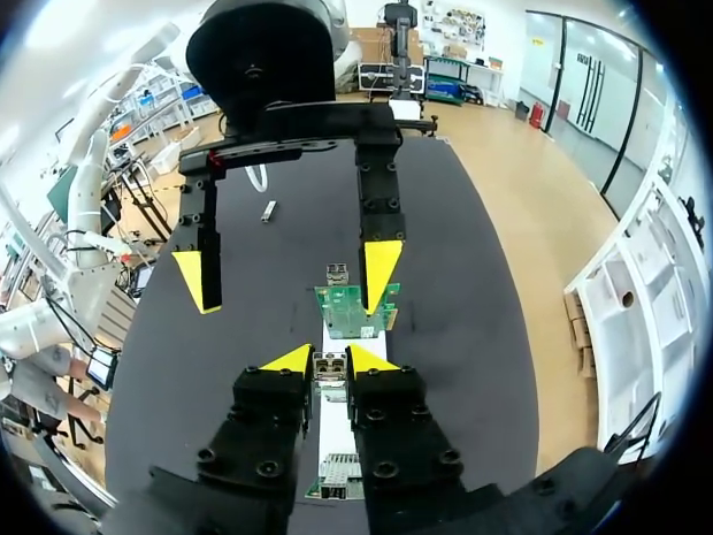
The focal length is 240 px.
Prompt: Given the surface at (475, 201) and the surface at (498, 410), return the one farther from the camera. Reply in plain English.
Response: The surface at (475, 201) is the farther one.

Prompt: Estimate the camera's range to the surface at (221, 320). I need it in mm. Reply in plain English.
Response: 319 millimeters.

Prompt: How far apart, point to point, are the surface at (446, 83) and the surface at (501, 226)? I need it in mm. Reply in plain English.
Response: Looks like 2669 millimeters.

Prompt: Camera distance of the surface at (446, 83)? I need it in mm. Reply in plain English.
Response: Depth: 2591 millimeters.

Prompt: For this image, determine the depth of the surface at (153, 206). I need it in mm. Reply in plain English.
Response: It's roughly 1126 millimeters from the lens.

Prompt: The surface at (501, 226) is less than 580 millimeters from camera, true? (Y/N)
Response: N

